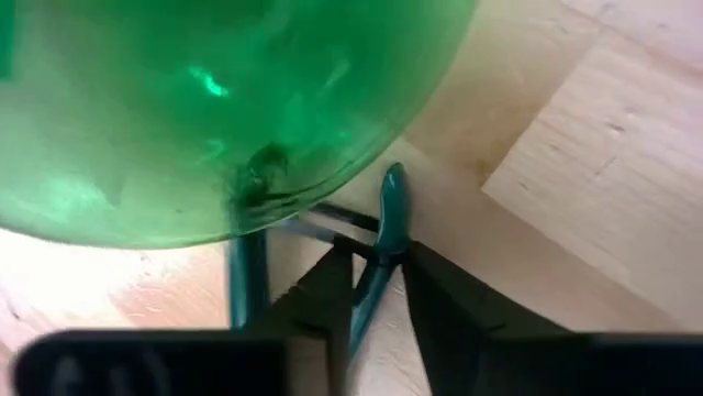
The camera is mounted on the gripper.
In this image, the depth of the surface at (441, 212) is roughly 97 millimetres.
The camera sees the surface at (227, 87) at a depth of 117 millimetres.
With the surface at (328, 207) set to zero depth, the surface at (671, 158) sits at -43 millimetres.
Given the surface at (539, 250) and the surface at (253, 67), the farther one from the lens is the surface at (253, 67).
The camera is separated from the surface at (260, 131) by 119 millimetres.
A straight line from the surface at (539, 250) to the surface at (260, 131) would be 91 millimetres long.
